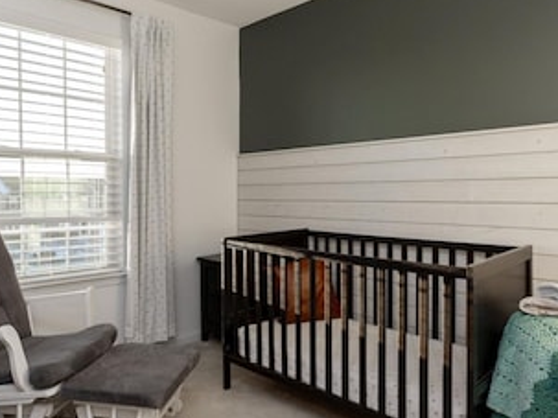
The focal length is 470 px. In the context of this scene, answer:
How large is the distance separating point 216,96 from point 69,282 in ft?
5.77

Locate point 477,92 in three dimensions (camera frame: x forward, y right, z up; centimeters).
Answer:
(250, 105, 61)

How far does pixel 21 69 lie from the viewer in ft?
8.67

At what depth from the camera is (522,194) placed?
2.32m

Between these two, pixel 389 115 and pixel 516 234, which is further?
pixel 389 115

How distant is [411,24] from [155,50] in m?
1.66

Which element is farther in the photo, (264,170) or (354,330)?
(264,170)

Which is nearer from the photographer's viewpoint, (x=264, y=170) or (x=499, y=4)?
(x=499, y=4)

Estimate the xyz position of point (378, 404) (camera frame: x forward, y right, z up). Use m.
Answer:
(1.96, 0.41, -0.81)

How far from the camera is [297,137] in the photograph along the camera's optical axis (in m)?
3.41

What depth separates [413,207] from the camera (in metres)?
2.74

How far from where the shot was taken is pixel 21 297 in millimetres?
2284

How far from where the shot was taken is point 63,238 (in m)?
2.89

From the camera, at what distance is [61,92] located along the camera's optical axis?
2.83 meters

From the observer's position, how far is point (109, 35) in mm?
3016

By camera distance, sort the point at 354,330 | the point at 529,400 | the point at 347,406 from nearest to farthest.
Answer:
1. the point at 529,400
2. the point at 347,406
3. the point at 354,330

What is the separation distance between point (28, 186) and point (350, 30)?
2.23m

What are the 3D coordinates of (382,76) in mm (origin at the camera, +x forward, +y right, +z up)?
(2905, 633, 821)

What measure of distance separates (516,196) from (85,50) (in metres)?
2.65

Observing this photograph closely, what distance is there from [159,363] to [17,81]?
71.3 inches

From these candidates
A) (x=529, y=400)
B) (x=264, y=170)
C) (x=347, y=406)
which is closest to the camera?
(x=529, y=400)

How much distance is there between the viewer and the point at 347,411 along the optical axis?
82.0 inches

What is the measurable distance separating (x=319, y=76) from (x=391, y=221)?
1.15m
